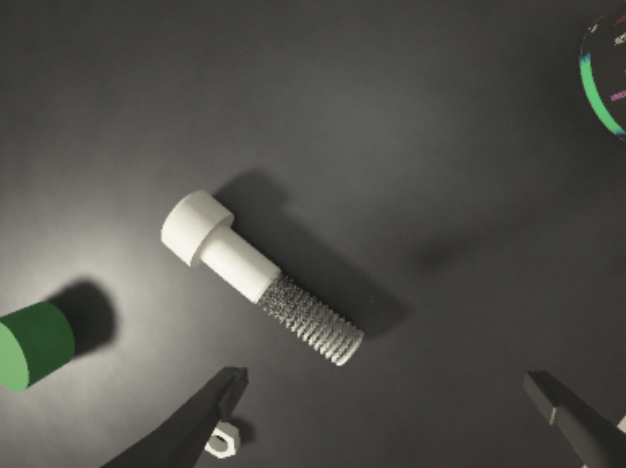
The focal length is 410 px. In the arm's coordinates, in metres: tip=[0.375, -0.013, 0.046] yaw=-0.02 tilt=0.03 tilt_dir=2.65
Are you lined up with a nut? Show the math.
Nut: at (220, 446)
Going straight down, the gripper lands at: (385, 322)
Error right in the picture ≈ -0.090 m
Error up in the picture ≈ -0.082 m
Picture right, in the arm's axes = (cos(yaw), sin(yaw)) = (cos(-0.02), sin(-0.02)) = (1.000, -0.020)
Picture up, in the arm's axes = (-sin(yaw), cos(yaw)) = (0.020, 1.000)
Move = error right × picture right + error up × picture up = -0.090 × (1.000, -0.020) + (-0.082) × (0.020, 1.000) = (-0.092, -0.080) m
Target = tip + move = (0.375, -0.013) + (-0.092, -0.080) = (0.283, -0.093) m
Distance to move = √((-0.092)² + (-0.080)²) = 0.122 m
Lined up (within 0.02 m)? 0.122 ≥ 0.02, so no
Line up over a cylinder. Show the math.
Cylinder: at (28, 345)
Going straight down, the gripper lands at: (385, 322)
Error right in the picture ≈ -0.192 m
Error up in the picture ≈ -0.020 m
Picture right, in the arm's axes = (cos(yaw), sin(yaw)) = (cos(-0.02), sin(-0.02)) = (1.000, -0.020)
Picture up, in the arm's axes = (-sin(yaw), cos(yaw)) = (0.020, 1.000)
Move = error right × picture right + error up × picture up = -0.192 × (1.000, -0.020) + (-0.020) × (0.020, 1.000) = (-0.192, -0.016) m
Target = tip + move = (0.375, -0.013) + (-0.192, -0.016) = (0.183, -0.029) m
Distance to move = √((-0.192)² + (-0.016)²) = 0.193 m
Lined up already (within 0.02 m)? 0.193 ≥ 0.02, so no
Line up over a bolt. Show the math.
Bolt: at (252, 273)
Going straight down, the gripper lands at: (385, 322)
Error right in the picture ≈ -0.058 m
Error up in the picture ≈ 0.028 m
Picture right, in the arm's axes = (cos(yaw), sin(yaw)) = (cos(-0.02), sin(-0.02)) = (1.000, -0.020)
Picture up, in the arm's axes = (-sin(yaw), cos(yaw)) = (0.020, 1.000)
Move = error right × picture right + error up × picture up = -0.058 × (1.000, -0.020) + 0.028 × (0.020, 1.000) = (-0.057, 0.029) m
Target = tip + move = (0.375, -0.013) + (-0.057, 0.029) = (0.318, 0.016) m
Distance to move = √((-0.057)² + 0.029²) = 0.064 m
Lined up already (within 0.02 m)? 0.064 ≥ 0.02, so no
